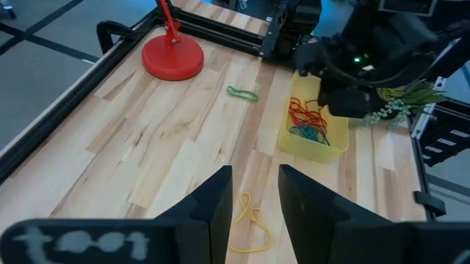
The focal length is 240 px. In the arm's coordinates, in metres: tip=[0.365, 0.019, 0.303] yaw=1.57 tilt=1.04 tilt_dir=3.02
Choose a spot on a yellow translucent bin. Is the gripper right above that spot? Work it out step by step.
Yellow translucent bin: at (309, 149)
Where the gripper would land: below the picture
Gap right in the picture: about 0.188 m
Gap up in the picture: about 0.221 m
Picture right, in the arm's axes = (cos(yaw), sin(yaw)) = (cos(1.57), sin(1.57)) = (0.001, 1.000)
Picture up, in the arm's axes = (-sin(yaw), cos(yaw)) = (-1.000, 0.001)
Move = gap right * picture right + gap up * picture up = 0.188 * (0.001, 1.000) + 0.221 * (-1.000, 0.001) = (-0.221, 0.188) m
Goal = tip + move = (0.365, 0.019) + (-0.221, 0.188) = (0.144, 0.207) m
Length of the move = sqrt((-0.221)^2 + 0.188^2) = 0.290 m
Lined up (within 0.02 m)? 0.290 >= 0.02, so no
